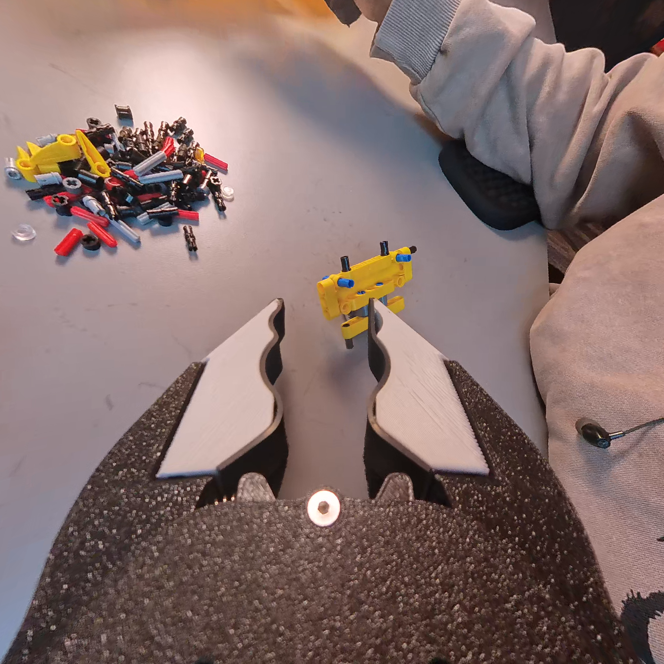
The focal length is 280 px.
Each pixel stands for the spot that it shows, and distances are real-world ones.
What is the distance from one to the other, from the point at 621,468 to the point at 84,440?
11.02 inches

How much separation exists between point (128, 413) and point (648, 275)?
12.71 inches

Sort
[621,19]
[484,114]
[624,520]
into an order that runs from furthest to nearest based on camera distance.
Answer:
[621,19], [484,114], [624,520]

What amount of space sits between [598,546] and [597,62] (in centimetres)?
42.1

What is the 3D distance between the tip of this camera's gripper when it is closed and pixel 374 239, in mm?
108

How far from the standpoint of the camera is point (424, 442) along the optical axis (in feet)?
0.224

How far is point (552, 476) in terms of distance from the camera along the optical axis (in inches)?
2.45

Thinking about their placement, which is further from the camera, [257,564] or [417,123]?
[417,123]

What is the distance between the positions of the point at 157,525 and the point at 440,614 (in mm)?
51

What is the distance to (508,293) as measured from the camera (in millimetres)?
278

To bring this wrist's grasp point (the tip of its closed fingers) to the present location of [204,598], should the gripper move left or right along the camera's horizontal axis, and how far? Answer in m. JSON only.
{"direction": "left", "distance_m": 0.019}

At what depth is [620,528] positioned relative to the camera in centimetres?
15.5

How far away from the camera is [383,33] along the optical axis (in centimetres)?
26.3

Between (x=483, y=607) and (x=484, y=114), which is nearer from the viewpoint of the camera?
(x=483, y=607)

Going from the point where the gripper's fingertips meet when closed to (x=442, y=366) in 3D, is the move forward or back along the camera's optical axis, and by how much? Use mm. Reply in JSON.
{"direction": "back", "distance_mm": 60}

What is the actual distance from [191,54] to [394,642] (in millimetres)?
355

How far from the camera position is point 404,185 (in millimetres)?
278

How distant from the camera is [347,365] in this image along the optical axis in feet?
0.585

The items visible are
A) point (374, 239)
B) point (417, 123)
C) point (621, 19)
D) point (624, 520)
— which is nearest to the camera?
point (624, 520)

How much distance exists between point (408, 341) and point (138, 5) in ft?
1.149

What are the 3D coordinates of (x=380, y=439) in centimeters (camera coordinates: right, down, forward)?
(1.2, 2.7, 7.1)

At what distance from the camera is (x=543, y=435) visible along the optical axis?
0.221 m

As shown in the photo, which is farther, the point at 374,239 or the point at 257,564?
the point at 374,239

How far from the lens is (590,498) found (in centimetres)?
16.9

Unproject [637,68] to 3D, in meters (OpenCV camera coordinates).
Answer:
(0.292, -0.252, 0.266)

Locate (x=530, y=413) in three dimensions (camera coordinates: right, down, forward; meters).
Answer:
(0.161, 0.066, 0.226)

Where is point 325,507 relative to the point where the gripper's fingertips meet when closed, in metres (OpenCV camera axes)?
(-0.001, 0.049, -0.098)
